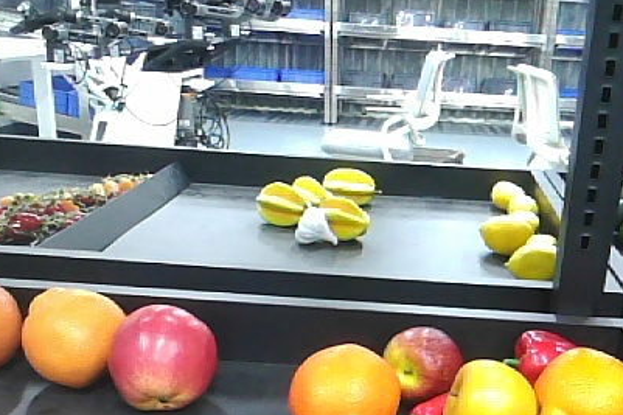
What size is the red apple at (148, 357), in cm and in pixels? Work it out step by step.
Physical size ≈ 9.3 cm
Opposite edges: (109, 357), (216, 357)
Size in the image = 216 - 109 = 107 px
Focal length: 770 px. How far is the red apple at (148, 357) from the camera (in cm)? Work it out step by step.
Distance from the camera = focal length * physical size / size in the image = 770 * 9.3 / 107 = 66.9 cm
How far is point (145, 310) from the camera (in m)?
0.71
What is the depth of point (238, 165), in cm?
157.7
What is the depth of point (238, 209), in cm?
142.3
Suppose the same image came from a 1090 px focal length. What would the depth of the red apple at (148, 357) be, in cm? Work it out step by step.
Distance from the camera = focal length * physical size / size in the image = 1090 * 9.3 / 107 = 94.7 cm
